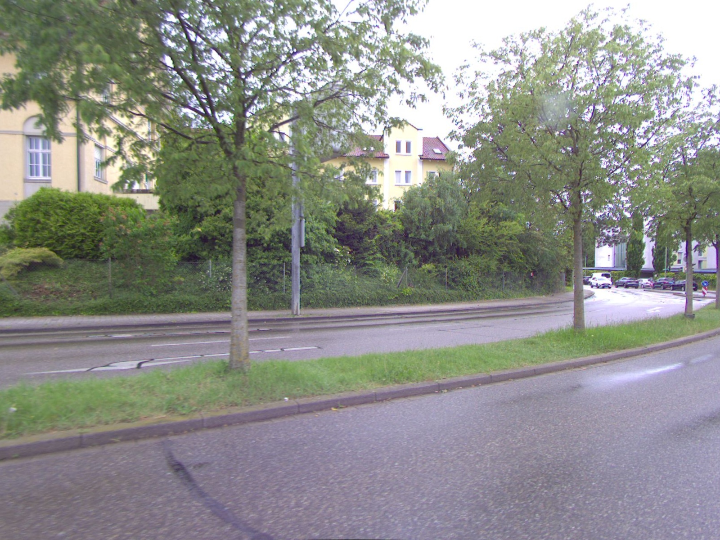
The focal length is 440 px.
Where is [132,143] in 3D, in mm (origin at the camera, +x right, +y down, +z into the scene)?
(-2997, -1601, 5801)

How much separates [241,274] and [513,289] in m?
25.6

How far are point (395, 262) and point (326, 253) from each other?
4.47 m

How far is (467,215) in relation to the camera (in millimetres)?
24259

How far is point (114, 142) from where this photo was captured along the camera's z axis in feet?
19.1

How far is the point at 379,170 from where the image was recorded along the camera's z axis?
21.3 feet

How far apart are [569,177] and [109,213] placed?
12.5 m

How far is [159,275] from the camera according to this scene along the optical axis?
47.7ft

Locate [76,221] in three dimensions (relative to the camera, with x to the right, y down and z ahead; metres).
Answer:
(-9.55, -1.57, 14.84)

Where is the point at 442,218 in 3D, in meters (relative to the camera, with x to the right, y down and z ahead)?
(4.41, -2.70, 23.93)

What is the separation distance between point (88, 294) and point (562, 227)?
1380 cm

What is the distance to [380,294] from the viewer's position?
63.8 ft

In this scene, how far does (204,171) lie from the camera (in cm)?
520

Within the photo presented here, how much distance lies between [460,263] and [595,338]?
15003 millimetres

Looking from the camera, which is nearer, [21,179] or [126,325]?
[126,325]

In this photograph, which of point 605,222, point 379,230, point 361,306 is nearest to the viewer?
point 605,222

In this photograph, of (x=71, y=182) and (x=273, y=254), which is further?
(x=71, y=182)

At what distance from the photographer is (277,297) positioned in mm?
16411

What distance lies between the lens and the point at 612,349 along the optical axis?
858 cm

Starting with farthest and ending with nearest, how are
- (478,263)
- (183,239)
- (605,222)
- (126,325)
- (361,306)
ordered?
(478,263) > (361,306) > (183,239) > (126,325) > (605,222)

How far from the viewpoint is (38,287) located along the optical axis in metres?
13.4

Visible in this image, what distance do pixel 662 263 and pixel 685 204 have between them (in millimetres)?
70087

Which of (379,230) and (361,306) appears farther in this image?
(379,230)
